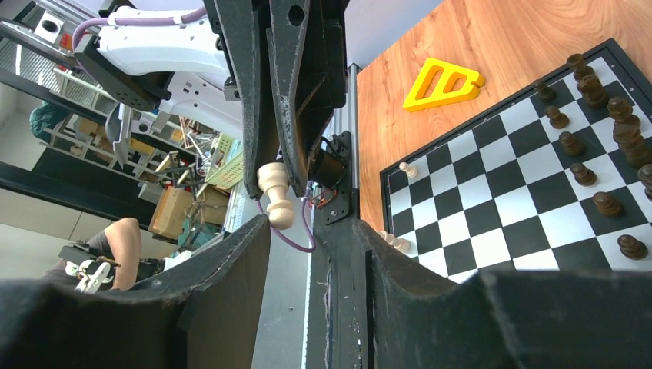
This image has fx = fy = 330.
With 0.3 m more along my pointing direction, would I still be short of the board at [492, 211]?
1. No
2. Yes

1. No

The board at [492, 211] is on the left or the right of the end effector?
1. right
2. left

1. right

